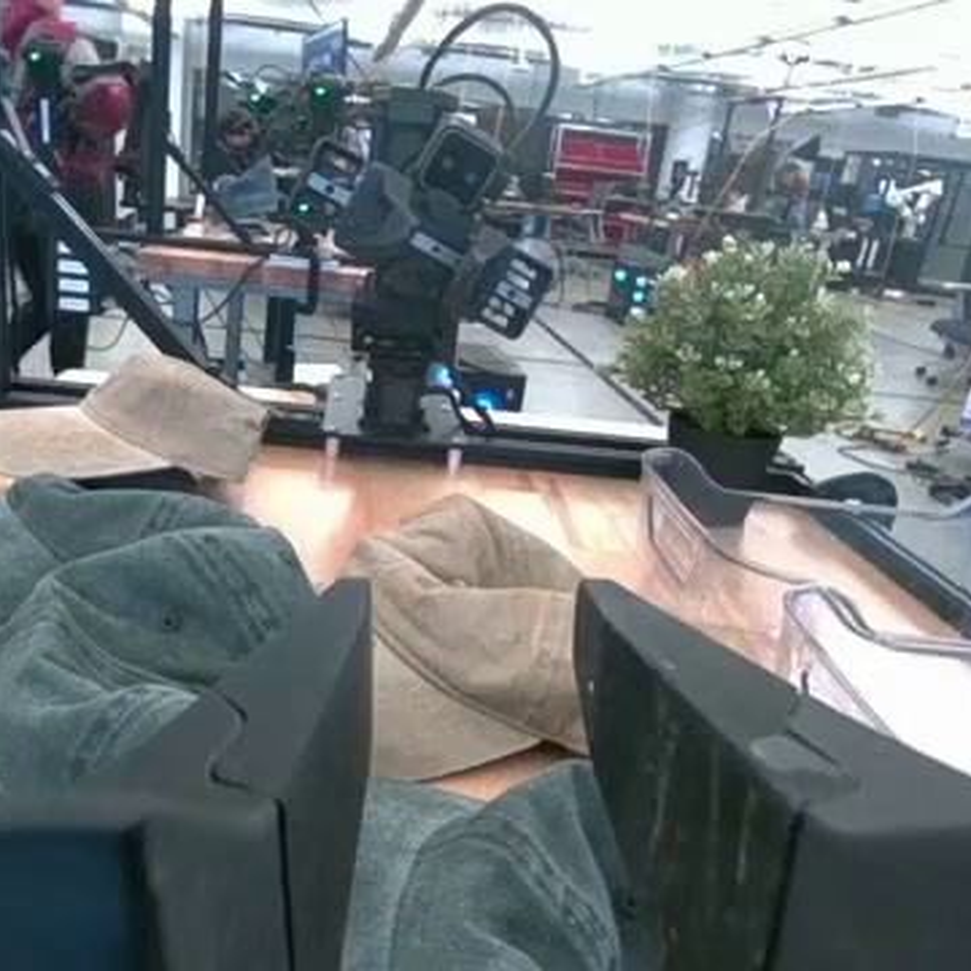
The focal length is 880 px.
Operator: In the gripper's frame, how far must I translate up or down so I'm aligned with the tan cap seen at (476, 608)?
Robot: For the arm to point straight at the tan cap seen at (476, 608), its up/down shift in the gripper's own frame is 6 in down.
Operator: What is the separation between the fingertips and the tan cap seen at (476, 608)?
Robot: The gap between the jaw tips and the tan cap seen at (476, 608) is about 12 in.
